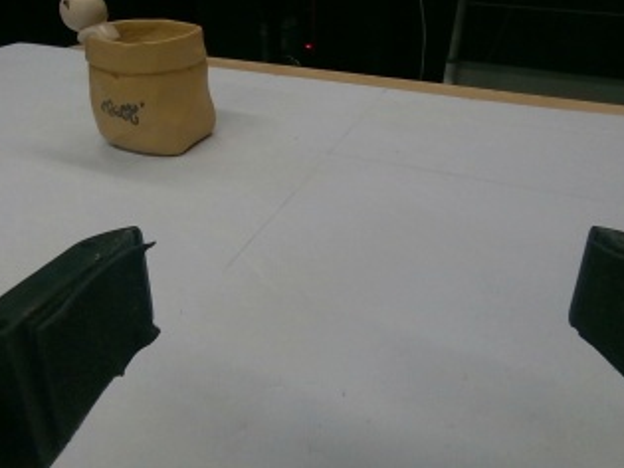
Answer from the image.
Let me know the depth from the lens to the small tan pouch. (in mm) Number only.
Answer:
268
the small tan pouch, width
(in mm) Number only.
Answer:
78
